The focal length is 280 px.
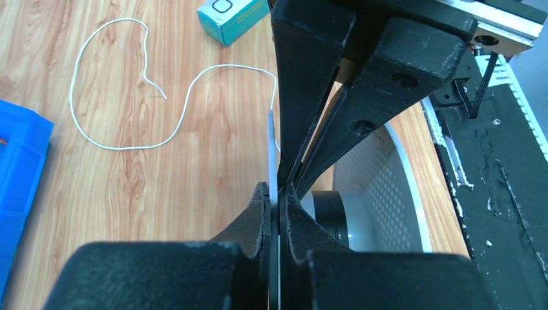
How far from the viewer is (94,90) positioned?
38.1 centimetres

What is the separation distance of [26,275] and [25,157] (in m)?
0.127

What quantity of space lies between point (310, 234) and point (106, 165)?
0.338m

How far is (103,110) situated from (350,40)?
14.92 inches

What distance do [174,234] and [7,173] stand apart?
0.579 ft

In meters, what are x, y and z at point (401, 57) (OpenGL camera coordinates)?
(0.032, 0.026, -0.073)

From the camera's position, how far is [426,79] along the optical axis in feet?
0.247

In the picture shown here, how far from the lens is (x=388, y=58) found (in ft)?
0.242

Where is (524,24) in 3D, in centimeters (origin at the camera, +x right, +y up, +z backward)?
(6.6, 3.6, -7.5)

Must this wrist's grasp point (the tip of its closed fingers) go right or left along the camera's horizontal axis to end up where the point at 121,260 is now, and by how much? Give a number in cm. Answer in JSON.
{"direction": "left", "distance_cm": 1.7}

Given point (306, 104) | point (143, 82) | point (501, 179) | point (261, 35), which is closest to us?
point (306, 104)

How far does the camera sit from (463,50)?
72mm

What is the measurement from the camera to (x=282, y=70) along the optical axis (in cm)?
9.7

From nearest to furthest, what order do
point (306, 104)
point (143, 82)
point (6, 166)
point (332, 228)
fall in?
point (306, 104), point (332, 228), point (6, 166), point (143, 82)

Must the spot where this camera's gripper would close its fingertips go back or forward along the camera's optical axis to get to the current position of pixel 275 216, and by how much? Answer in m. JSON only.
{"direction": "back", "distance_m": 0.043}

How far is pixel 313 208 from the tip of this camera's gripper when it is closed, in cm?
3.9

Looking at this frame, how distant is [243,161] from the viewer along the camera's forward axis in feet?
1.107

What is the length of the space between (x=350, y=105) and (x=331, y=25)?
34 millimetres

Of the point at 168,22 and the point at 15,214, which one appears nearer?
the point at 15,214

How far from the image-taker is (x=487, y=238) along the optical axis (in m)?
0.296

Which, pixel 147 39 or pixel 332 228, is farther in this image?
pixel 147 39

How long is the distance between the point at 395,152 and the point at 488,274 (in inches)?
9.58

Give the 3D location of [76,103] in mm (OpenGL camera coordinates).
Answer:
(-274, 73, -374)

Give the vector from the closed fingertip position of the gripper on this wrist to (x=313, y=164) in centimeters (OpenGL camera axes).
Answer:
(1.8, 1.4, 1.6)

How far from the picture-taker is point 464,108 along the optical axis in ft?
1.157

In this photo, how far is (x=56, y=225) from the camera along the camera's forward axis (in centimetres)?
31.5

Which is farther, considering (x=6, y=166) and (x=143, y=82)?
(x=143, y=82)
